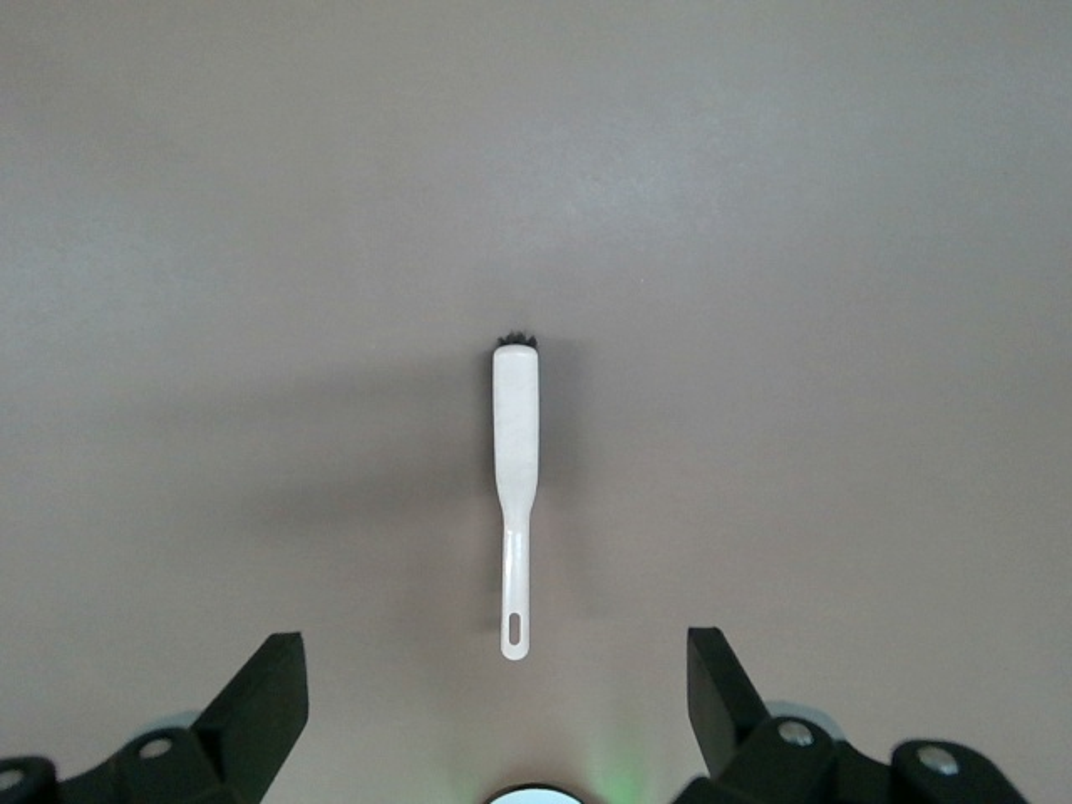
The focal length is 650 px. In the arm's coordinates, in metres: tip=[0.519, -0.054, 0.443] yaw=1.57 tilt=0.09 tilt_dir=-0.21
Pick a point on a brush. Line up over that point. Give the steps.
Brush: at (516, 443)
Going straight down, the gripper lands at: (531, 379)
Gap right in the picture: about -0.013 m
Gap up in the picture: about -0.056 m
Picture right, in the arm's axes = (cos(yaw), sin(yaw)) = (cos(1.57), sin(1.57)) = (0.001, 1.000)
Picture up, in the arm's axes = (-sin(yaw), cos(yaw)) = (-1.000, 0.001)
Move = gap right * picture right + gap up * picture up = -0.013 * (0.001, 1.000) + (-0.056) * (-1.000, 0.001) = (0.056, -0.013) m
Goal = tip + move = (0.519, -0.054) + (0.056, -0.013) = (0.575, -0.067) m
Length of the move = sqrt(0.056^2 + (-0.013)^2) = 0.057 m
Lined up before moving (within 0.02 m)? 0.057 >= 0.02, so no
